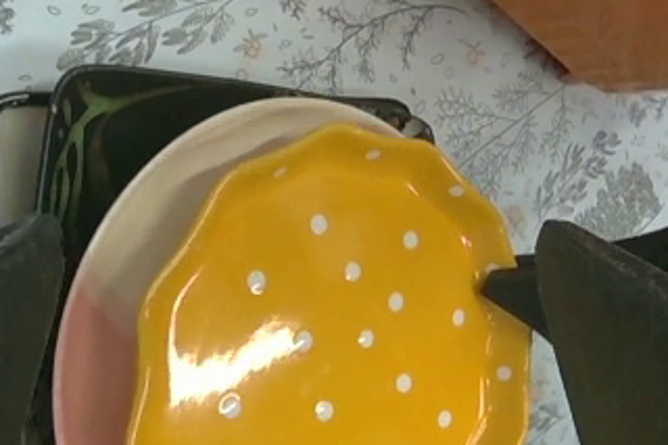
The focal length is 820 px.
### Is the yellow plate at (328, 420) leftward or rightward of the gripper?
Right

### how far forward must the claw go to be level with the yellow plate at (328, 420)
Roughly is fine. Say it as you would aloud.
Four centimetres

